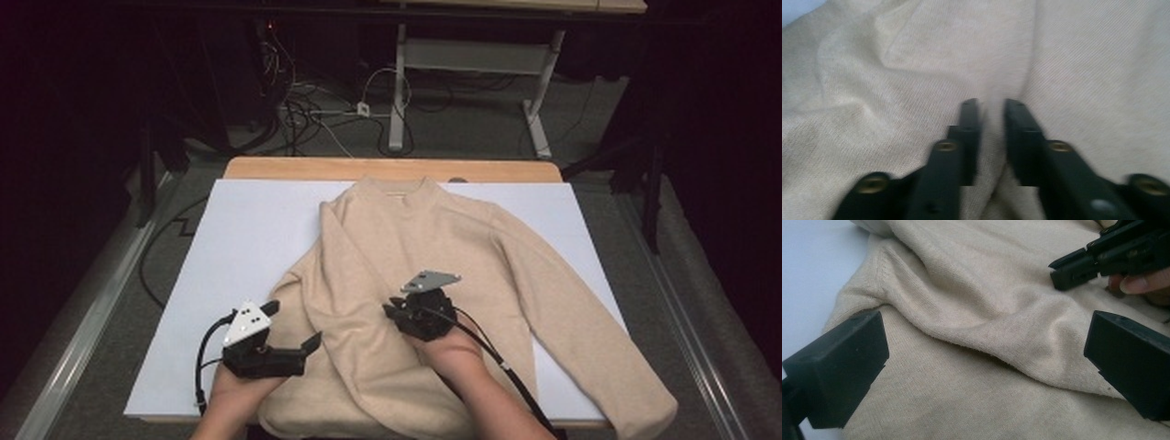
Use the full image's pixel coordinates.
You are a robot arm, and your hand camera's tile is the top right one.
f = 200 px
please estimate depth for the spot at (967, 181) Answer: approx. 8cm
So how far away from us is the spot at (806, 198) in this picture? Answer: approx. 9cm
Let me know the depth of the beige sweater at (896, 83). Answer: approx. 11cm
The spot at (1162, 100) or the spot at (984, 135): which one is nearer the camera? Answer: the spot at (984, 135)
